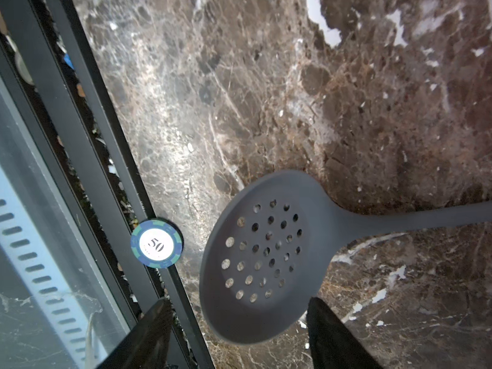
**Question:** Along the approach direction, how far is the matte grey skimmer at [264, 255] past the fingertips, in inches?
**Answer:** 1.6 inches

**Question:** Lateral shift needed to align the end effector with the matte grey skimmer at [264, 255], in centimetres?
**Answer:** right by 1.7 centimetres

